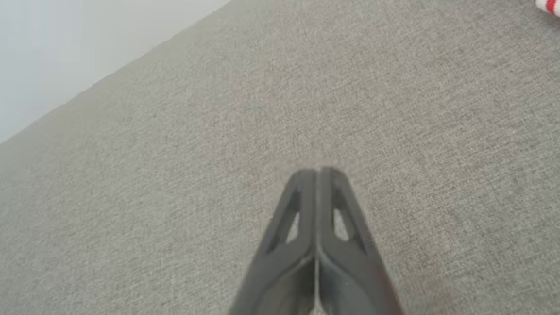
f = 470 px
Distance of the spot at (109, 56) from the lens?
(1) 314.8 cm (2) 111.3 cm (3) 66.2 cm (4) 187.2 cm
3
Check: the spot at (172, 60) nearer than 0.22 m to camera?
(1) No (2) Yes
1
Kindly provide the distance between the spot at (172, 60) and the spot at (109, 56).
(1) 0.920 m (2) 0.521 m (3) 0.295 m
3
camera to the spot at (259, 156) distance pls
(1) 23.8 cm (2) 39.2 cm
1
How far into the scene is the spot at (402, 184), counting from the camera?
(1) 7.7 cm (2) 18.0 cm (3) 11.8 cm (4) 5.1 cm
2
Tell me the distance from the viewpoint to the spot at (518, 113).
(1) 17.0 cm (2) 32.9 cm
1
